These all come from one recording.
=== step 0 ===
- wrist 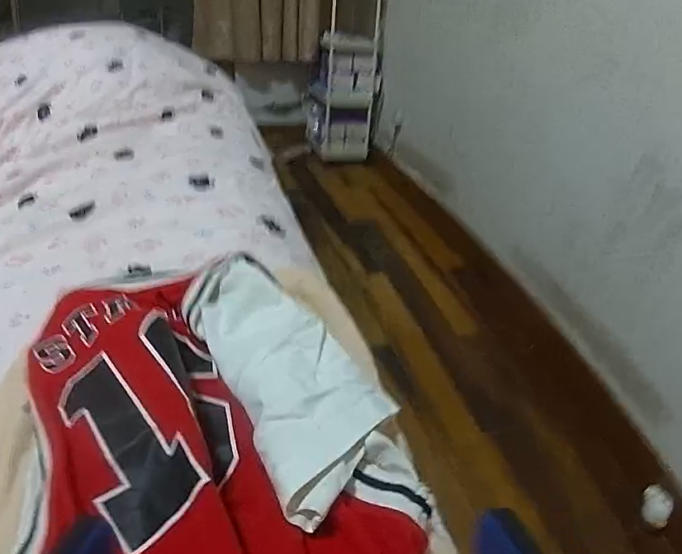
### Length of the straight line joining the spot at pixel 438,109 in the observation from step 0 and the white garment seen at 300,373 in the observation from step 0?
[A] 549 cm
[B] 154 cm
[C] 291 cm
B

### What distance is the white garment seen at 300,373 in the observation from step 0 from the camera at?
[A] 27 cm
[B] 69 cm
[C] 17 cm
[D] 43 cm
A

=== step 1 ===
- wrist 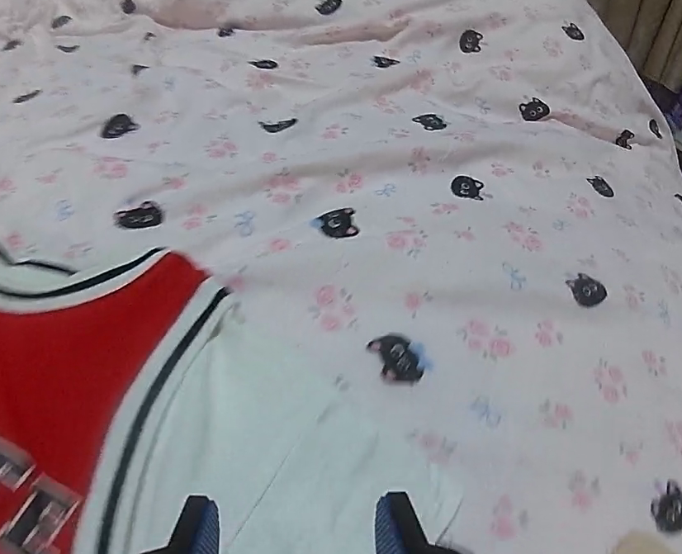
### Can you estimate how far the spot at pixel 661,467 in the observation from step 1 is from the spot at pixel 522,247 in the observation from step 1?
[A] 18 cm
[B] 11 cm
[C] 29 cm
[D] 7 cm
A

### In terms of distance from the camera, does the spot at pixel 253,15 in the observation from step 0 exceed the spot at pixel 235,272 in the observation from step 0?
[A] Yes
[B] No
A

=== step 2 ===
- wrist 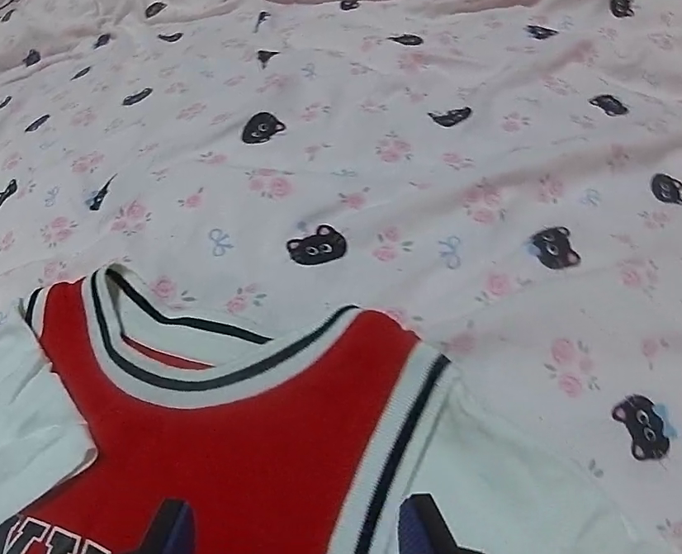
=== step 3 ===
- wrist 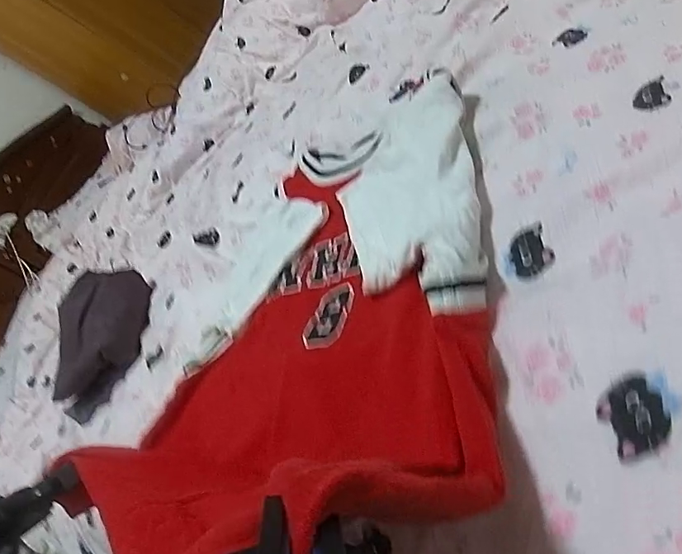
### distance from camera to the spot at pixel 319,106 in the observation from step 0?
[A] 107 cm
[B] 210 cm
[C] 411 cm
B

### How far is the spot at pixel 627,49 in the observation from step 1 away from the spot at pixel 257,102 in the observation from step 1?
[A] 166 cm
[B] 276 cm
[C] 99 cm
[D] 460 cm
A

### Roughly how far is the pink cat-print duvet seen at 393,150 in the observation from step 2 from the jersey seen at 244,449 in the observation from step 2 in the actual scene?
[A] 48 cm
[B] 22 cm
B

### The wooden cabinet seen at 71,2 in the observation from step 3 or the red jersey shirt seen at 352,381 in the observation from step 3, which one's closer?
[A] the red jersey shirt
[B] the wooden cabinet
A

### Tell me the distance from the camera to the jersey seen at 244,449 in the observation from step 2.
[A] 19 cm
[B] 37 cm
A

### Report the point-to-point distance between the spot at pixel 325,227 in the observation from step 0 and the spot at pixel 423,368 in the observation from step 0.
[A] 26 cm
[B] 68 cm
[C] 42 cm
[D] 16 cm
B

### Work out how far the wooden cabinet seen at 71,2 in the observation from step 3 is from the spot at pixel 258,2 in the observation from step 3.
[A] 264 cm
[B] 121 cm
B

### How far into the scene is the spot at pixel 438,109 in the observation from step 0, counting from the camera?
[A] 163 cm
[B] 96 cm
A

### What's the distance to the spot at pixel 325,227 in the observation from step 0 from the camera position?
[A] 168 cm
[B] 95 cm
A

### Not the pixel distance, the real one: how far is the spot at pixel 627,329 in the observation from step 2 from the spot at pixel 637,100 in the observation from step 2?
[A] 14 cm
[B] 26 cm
B

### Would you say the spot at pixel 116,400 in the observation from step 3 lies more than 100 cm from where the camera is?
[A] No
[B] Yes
A

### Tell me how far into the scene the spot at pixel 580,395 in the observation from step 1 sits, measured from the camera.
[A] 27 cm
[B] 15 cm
A

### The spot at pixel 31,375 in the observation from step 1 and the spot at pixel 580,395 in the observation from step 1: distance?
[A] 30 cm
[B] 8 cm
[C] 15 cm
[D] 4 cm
A

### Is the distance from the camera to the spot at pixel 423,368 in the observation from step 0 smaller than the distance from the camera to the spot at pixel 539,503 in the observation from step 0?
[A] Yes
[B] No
B

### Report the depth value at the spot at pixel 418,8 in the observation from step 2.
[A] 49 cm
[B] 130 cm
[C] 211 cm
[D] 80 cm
A

